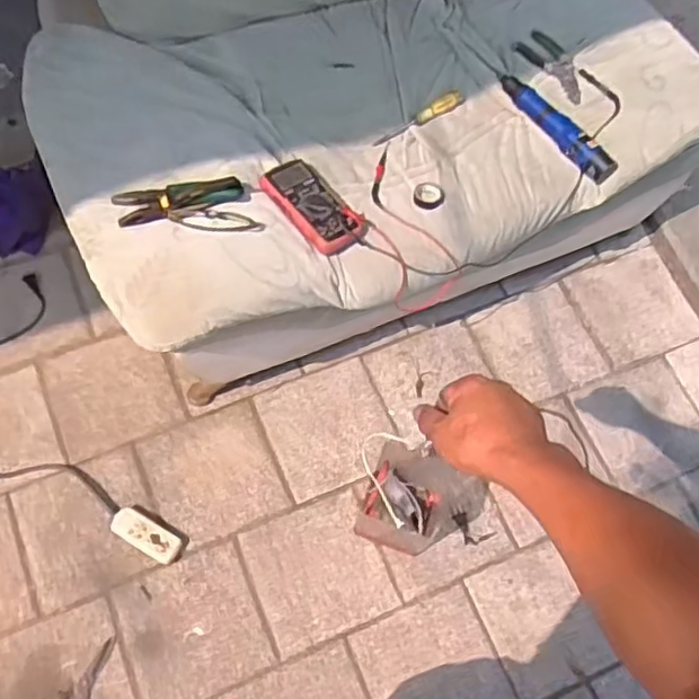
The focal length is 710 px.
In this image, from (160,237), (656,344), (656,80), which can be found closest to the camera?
(160,237)

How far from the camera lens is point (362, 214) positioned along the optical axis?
1156 millimetres

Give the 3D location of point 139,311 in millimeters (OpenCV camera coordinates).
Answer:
(-313, -56, 1051)

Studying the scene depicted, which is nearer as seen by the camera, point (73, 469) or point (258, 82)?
point (258, 82)

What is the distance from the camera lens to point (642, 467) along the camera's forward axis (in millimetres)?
1431

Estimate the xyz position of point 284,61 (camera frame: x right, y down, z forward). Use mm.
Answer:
(-115, -510, 1253)

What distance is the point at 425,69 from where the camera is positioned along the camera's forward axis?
1.29 m

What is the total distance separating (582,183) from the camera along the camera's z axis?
1.21 m

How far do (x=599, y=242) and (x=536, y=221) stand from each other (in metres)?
0.38

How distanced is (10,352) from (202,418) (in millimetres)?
424

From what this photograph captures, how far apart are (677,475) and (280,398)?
81.1 cm

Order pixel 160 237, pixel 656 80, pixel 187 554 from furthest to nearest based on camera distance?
1. pixel 187 554
2. pixel 656 80
3. pixel 160 237

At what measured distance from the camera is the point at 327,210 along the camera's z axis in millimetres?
1140

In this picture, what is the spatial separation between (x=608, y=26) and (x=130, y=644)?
1.40 meters

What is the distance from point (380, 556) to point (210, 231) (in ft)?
2.26

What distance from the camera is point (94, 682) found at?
4.081 feet

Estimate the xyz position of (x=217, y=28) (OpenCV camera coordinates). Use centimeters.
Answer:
(-22.7, -54.9, 121.0)

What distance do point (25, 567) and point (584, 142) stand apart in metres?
1.25

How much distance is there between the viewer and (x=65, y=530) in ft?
4.36

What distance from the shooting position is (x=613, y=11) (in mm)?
1268

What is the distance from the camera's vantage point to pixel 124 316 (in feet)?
3.47

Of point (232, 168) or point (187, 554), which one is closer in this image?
point (232, 168)

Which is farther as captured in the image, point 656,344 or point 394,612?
point 656,344
